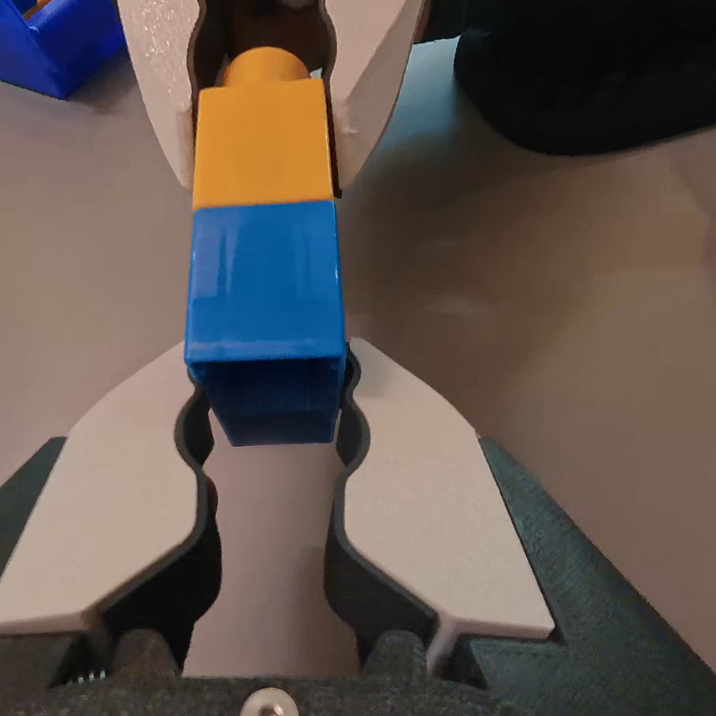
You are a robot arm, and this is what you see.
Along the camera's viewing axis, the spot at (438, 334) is 22 cm out.
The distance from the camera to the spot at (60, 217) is 26 cm.
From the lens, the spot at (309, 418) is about 13 cm away.
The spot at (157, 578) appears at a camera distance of 6 cm.
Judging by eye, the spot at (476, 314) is 23 cm from the camera.
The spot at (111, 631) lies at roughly 6 cm from the camera.
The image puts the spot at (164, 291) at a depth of 24 cm.
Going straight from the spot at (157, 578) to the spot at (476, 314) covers 19 cm.
